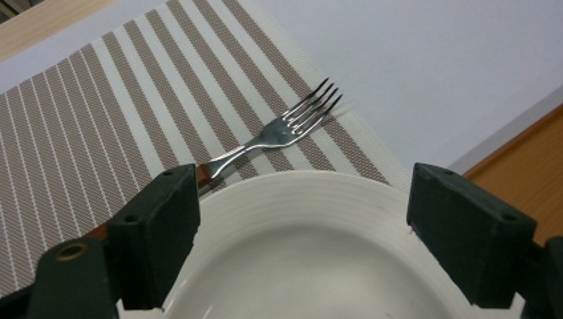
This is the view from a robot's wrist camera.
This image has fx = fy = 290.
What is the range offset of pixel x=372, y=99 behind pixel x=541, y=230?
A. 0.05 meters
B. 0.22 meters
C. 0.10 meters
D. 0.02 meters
A. 0.05 meters
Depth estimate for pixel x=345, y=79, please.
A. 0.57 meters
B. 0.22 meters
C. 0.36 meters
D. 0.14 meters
B. 0.22 meters
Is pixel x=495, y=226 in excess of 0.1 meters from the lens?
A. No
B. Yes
A. No
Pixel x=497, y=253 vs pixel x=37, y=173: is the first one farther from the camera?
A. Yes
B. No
B. No
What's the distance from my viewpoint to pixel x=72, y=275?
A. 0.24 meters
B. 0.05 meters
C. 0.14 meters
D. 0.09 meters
B. 0.05 meters
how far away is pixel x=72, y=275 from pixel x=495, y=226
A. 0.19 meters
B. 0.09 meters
B. 0.09 meters
